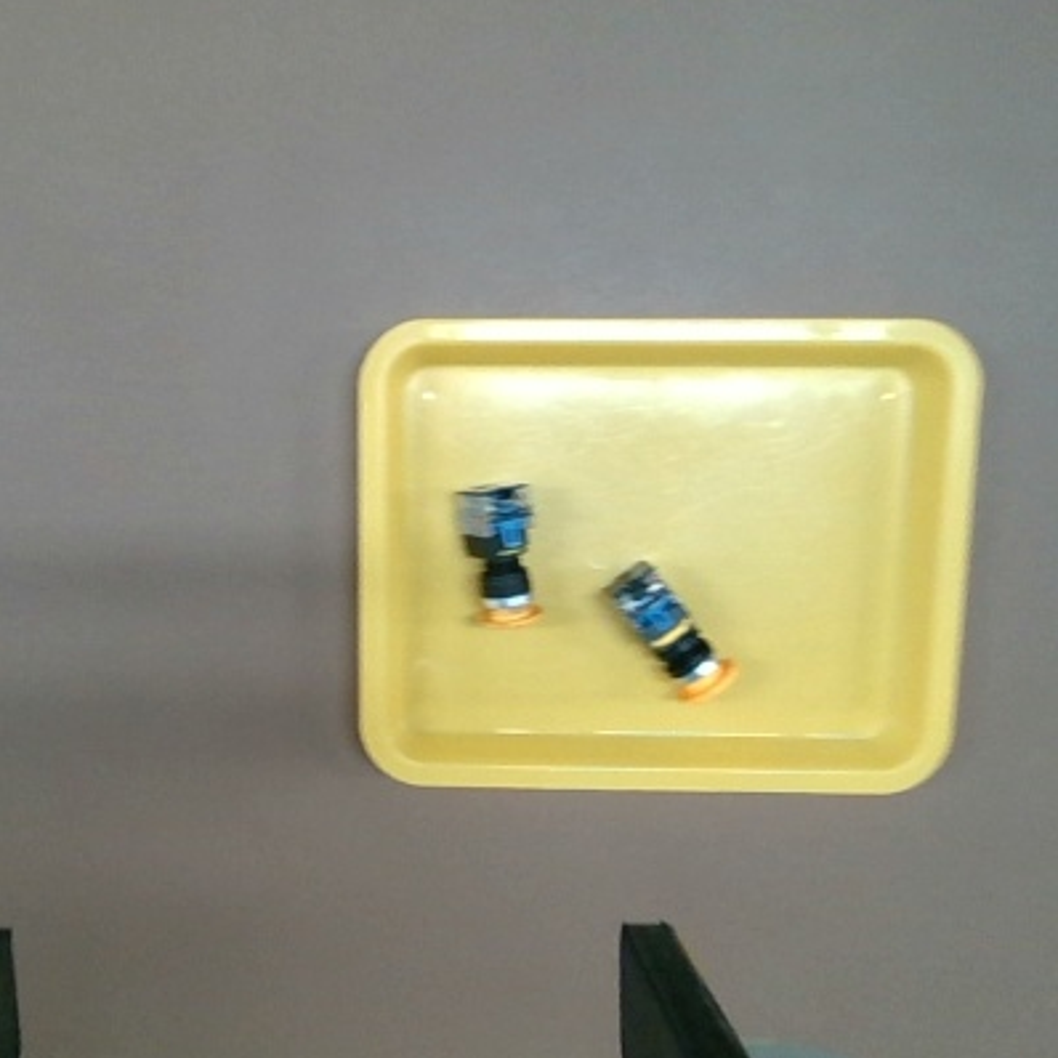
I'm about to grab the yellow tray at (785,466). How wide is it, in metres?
0.335
